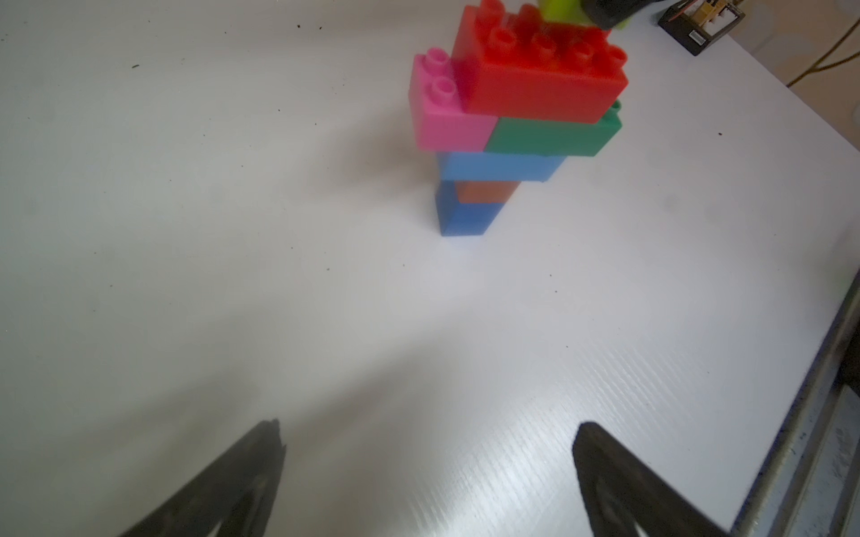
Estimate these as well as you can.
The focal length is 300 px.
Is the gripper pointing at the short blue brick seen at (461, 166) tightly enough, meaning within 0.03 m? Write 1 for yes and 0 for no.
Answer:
0
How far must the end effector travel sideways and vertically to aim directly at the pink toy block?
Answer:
0.008 m right, 0.080 m up
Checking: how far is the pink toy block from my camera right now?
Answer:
0.118 m
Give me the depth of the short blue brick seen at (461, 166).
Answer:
0.138 m
